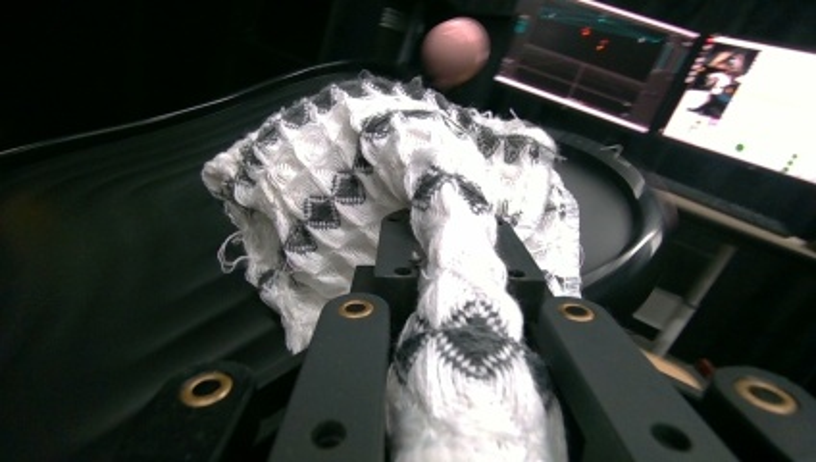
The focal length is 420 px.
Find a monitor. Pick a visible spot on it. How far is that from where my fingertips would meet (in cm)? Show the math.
Where the fingertips would meet: pixel (440, 255), depth ≈ 11.2 cm
Monitor: pixel (595, 58), depth ≈ 144.7 cm
Ahead = object depth − fingertip depth = 144.7 − 11.2 = 133.5 cm
Right of the fingertips ≈ 64.7 cm
Down from the fingertips ≈ -60.6 cm
Straight-line distance = √(ahead² + right² + down²) = √(133.5² + 64.7² + (-60.6)²) = 160.3 cm
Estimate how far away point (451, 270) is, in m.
0.077
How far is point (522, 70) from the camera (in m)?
1.513
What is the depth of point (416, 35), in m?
1.906
